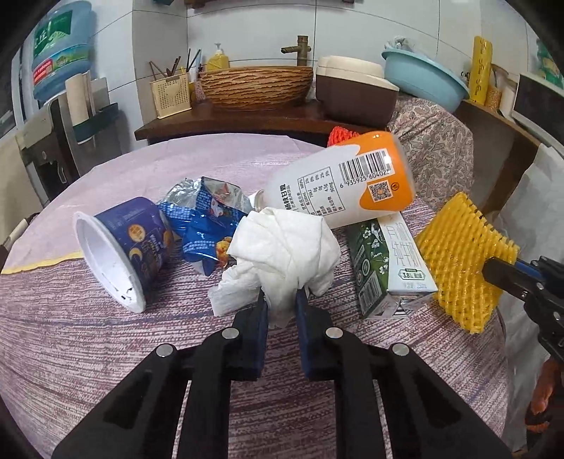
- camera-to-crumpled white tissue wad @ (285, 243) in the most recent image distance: 0.121m
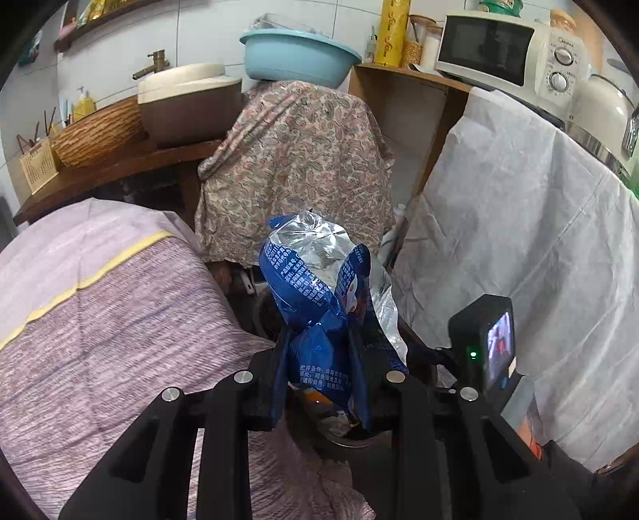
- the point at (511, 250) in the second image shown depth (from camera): 0.340m
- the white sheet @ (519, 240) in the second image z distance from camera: 0.323m
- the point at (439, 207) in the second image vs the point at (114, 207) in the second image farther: The point at (439, 207) in the second image
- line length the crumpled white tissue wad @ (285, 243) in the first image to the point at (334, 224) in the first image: 0.047m
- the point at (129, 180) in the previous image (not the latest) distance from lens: 0.279m
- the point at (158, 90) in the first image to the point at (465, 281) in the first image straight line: 0.898m
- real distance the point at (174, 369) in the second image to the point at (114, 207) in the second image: 0.289m
